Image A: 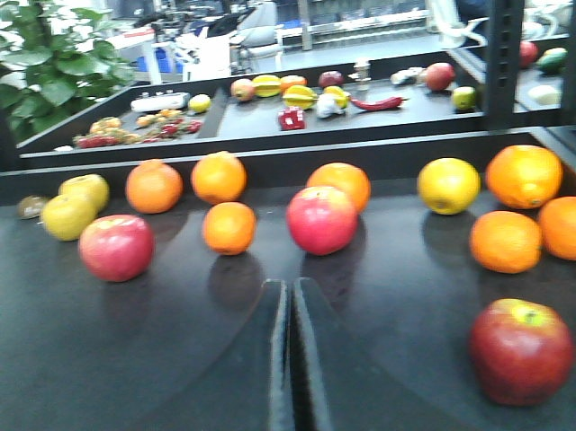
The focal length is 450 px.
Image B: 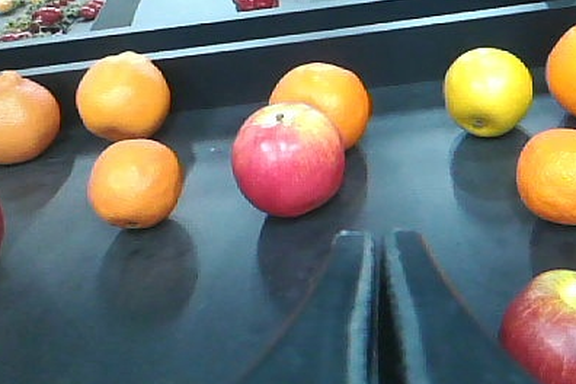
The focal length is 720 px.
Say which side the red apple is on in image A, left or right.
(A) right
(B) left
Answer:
(A) right
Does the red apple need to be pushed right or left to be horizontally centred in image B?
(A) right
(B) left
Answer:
(B) left
